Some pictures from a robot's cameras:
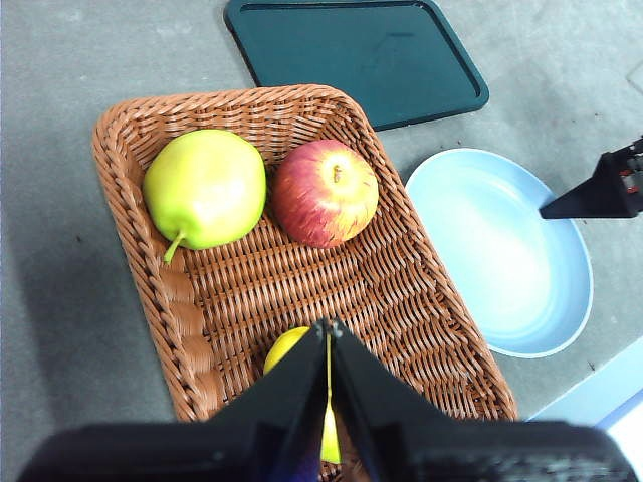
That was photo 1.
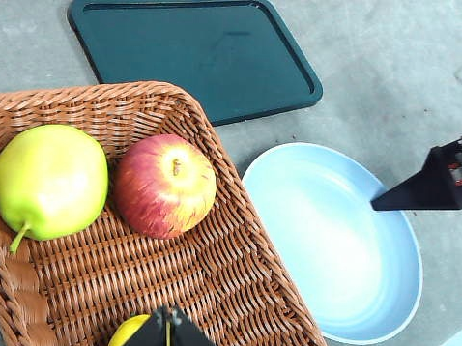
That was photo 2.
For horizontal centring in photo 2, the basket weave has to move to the right.
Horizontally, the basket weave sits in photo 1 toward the left.
